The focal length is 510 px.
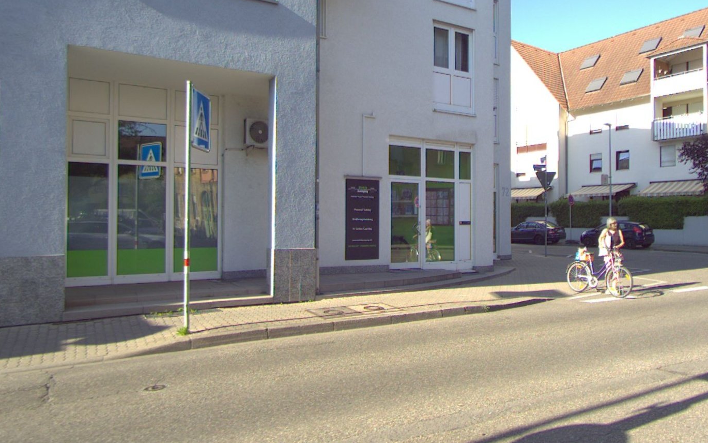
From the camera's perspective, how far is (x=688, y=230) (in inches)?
1092

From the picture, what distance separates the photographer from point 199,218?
10.5 meters

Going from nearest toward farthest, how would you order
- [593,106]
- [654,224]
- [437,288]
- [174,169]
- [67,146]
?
1. [67,146]
2. [174,169]
3. [437,288]
4. [654,224]
5. [593,106]

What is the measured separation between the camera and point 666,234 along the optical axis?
28.6 m

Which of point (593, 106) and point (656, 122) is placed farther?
point (593, 106)

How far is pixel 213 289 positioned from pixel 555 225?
96.6 feet

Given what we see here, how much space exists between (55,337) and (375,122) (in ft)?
25.2

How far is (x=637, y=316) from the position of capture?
30.1 ft

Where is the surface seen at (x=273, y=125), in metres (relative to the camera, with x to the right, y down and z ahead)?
(-1.44, -1.64, 9.10)

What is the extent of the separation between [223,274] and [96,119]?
3624 mm

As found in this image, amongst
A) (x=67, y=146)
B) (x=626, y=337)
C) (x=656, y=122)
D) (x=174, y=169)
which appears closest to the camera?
(x=626, y=337)

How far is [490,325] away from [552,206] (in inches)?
1115

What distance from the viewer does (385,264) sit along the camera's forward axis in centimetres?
1226

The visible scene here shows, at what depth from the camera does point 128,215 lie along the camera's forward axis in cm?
982

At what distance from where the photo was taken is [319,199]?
11.5m

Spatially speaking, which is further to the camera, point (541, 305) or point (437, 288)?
point (437, 288)

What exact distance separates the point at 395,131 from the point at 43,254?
776cm

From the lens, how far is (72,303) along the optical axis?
935 centimetres

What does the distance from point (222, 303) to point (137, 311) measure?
1514 millimetres

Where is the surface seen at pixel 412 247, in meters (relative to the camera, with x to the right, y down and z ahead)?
(1.67, 0.70, 14.40)

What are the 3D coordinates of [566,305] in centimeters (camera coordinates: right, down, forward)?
(464, 175, 1094)

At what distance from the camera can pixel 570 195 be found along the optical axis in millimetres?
37897

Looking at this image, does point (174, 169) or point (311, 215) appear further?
point (174, 169)
